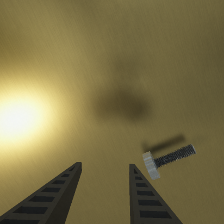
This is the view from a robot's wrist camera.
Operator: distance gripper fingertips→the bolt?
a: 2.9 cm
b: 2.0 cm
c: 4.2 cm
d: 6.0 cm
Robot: d
